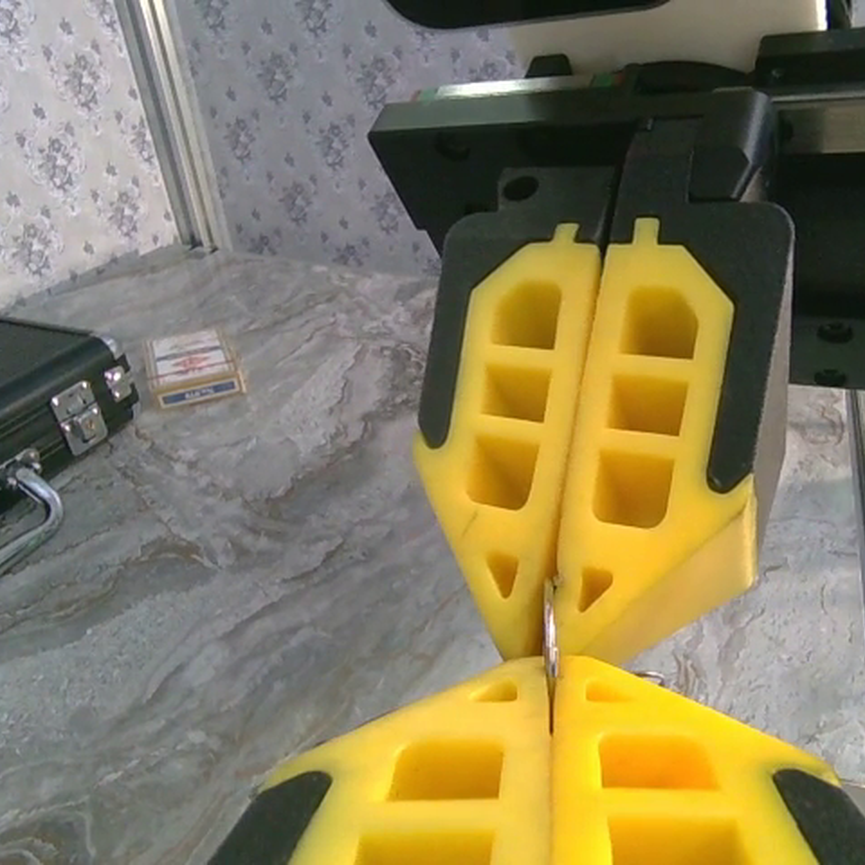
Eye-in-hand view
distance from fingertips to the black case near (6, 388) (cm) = 42.6
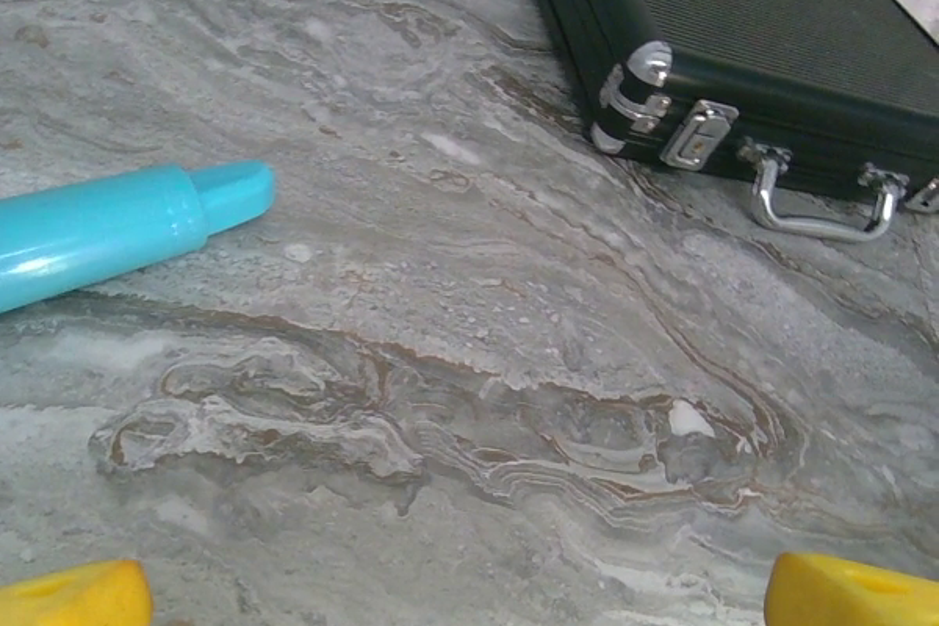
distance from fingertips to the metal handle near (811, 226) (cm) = 36.9
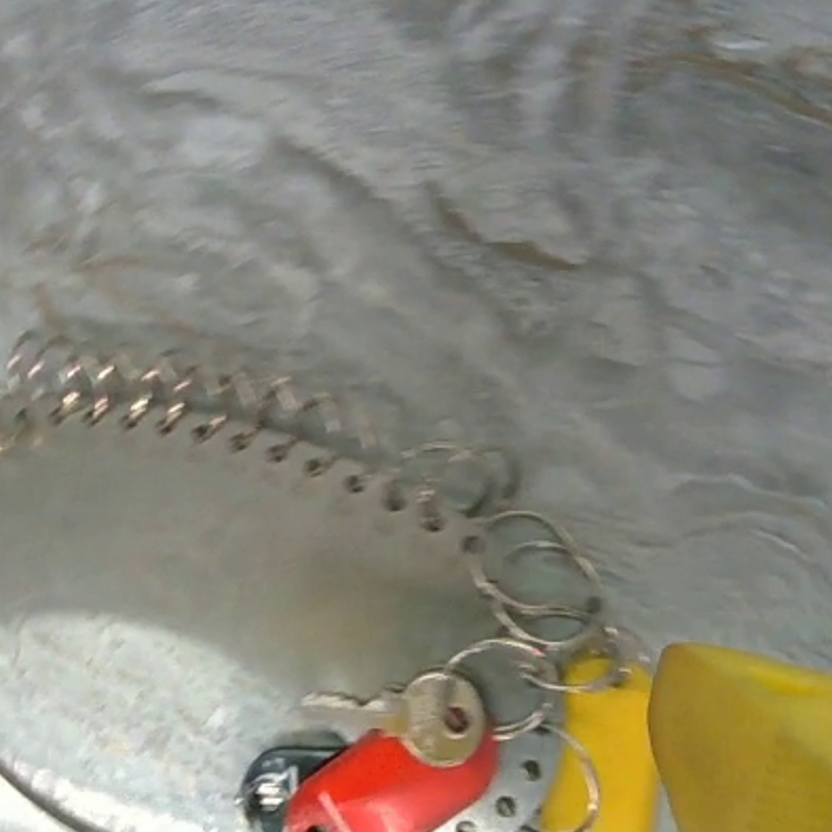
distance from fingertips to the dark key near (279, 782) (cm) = 10.5
